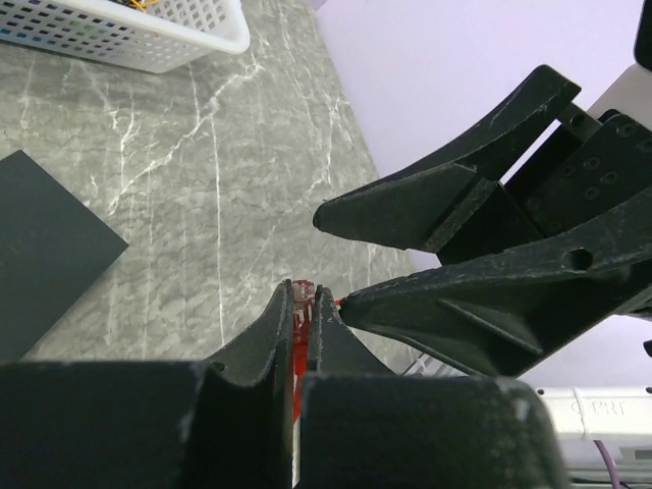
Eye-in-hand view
**Question:** Calculate the distance from the surface at (309, 207) to the surface at (611, 164).
(a) 44 centimeters
(b) 63 centimeters
(c) 31 centimeters
**Answer:** a

**Question:** Calculate the distance from the surface at (347, 259) to the surface at (576, 267).
(a) 47 centimeters
(b) 28 centimeters
**Answer:** a

**Question:** Calculate the distance from the surface at (580, 451) to the surface at (515, 149).
(a) 198 centimeters
(b) 121 centimeters
(c) 46 centimeters
(d) 74 centimeters
**Answer:** d

**Question:** Is the surface at (354, 52) further back in the scene than the surface at (347, 259)?
(a) No
(b) Yes
**Answer:** b

